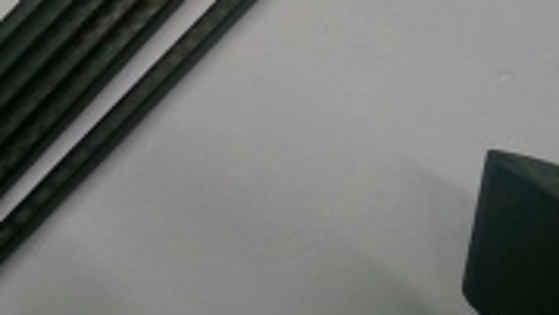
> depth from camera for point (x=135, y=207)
That's 12.3 centimeters.
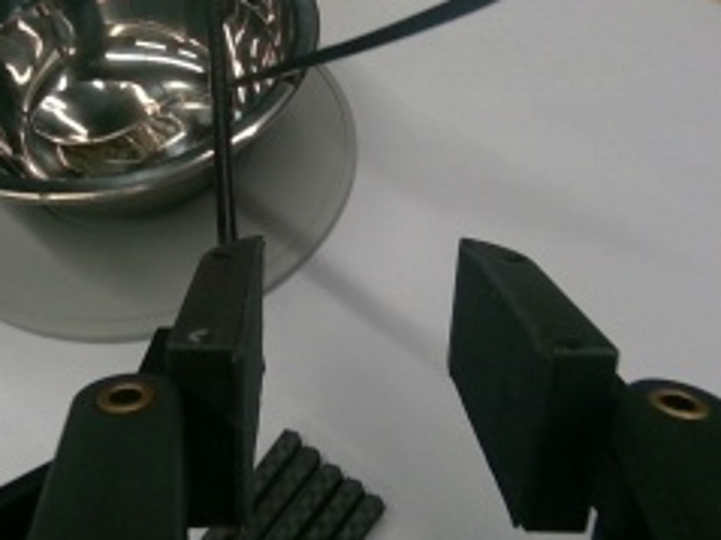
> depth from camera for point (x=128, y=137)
That's 23.4 centimeters.
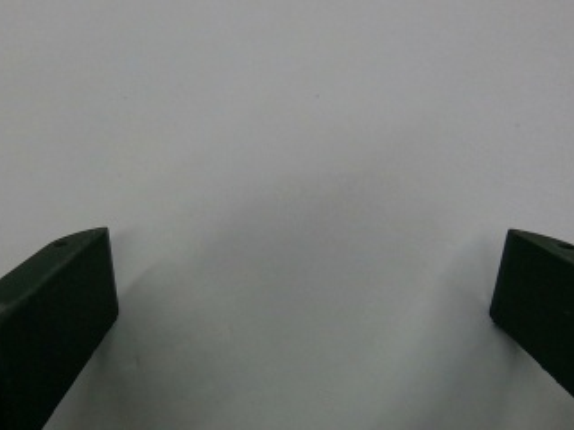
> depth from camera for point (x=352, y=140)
That's 12.3 centimeters.
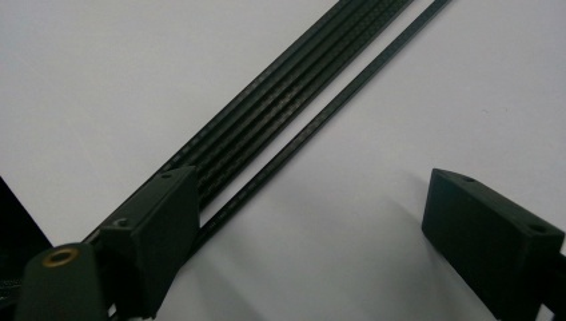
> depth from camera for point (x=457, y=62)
That's 14.4 centimeters.
